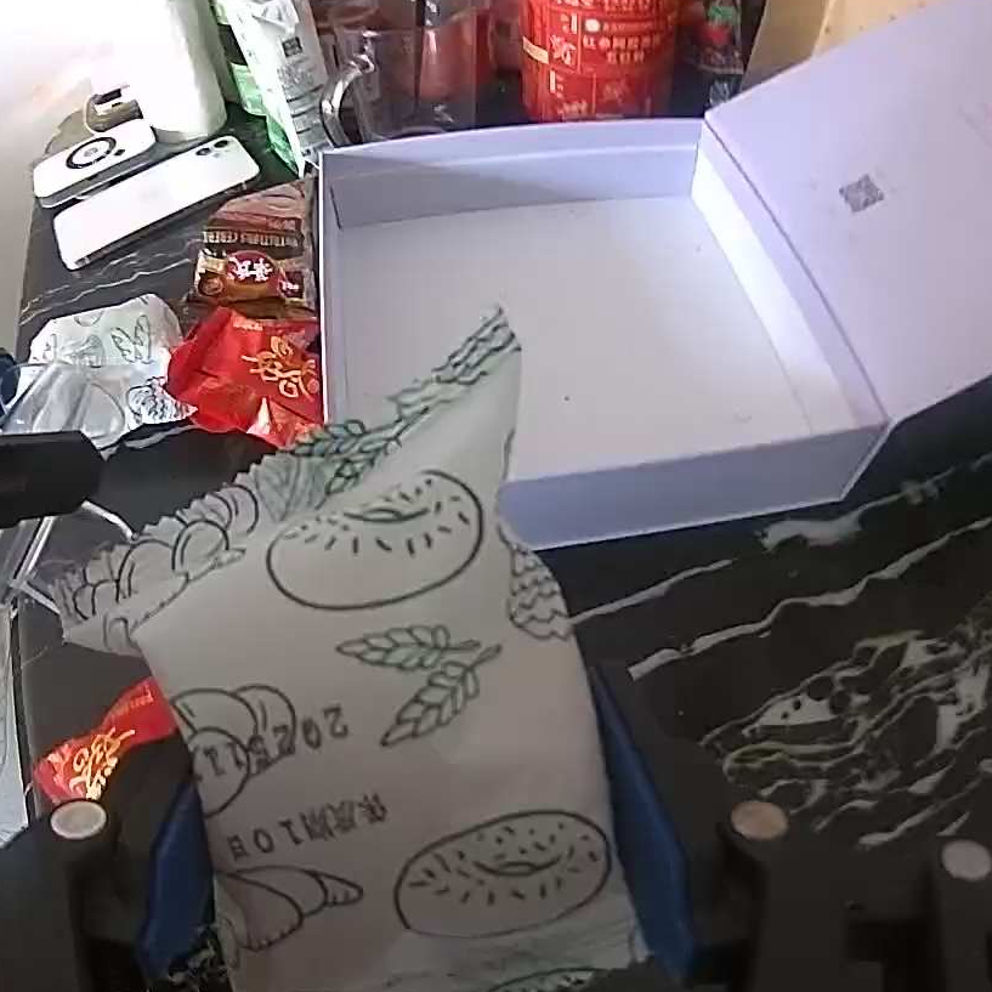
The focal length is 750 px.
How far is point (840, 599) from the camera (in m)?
0.277
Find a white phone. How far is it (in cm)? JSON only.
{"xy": [222, 165], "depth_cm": 47.0}
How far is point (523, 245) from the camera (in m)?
0.397
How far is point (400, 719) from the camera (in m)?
0.081
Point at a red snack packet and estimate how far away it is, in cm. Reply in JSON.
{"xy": [249, 374], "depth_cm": 31.7}
